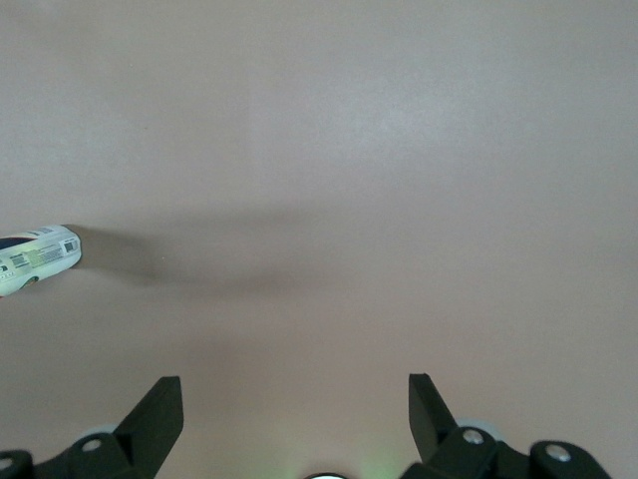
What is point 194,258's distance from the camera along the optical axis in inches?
24.41

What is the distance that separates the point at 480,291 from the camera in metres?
0.630

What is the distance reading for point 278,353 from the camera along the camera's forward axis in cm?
65.4

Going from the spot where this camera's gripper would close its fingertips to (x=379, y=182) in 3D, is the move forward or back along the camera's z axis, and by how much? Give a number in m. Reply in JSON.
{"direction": "forward", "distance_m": 0.430}

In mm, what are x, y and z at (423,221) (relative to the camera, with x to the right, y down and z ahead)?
(160, -31, 606)

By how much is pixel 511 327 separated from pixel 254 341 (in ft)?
1.418

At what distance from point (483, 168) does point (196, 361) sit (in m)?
0.565

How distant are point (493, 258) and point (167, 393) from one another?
0.581 m

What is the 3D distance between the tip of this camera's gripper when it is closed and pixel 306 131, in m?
0.472

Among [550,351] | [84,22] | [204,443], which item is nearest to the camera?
[84,22]

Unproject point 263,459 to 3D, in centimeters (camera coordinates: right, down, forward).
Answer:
(-10.5, 39.8, 69.8)

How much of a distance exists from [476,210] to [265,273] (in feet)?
1.141

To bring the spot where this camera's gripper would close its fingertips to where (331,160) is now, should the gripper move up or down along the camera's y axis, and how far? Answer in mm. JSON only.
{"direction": "up", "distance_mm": 183}

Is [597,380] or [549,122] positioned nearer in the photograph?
[549,122]

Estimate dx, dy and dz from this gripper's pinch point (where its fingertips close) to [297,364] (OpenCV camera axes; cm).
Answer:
(-3.0, 15.1, 49.4)

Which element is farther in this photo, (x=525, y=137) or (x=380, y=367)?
(x=380, y=367)

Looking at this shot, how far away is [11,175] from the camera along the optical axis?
1.943 ft

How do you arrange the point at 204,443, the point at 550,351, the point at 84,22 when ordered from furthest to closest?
the point at 204,443 > the point at 550,351 > the point at 84,22

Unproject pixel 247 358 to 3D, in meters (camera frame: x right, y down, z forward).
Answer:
(-0.125, 0.200, 0.656)

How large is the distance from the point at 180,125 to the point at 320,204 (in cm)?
24.1

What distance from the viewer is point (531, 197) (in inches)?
23.50

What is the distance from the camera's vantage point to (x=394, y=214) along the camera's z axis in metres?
0.603

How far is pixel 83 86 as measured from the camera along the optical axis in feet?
1.859

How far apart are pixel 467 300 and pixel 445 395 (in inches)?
6.96

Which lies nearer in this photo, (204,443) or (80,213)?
(80,213)

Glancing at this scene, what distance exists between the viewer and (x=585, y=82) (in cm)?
56.1

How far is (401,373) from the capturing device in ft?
2.168
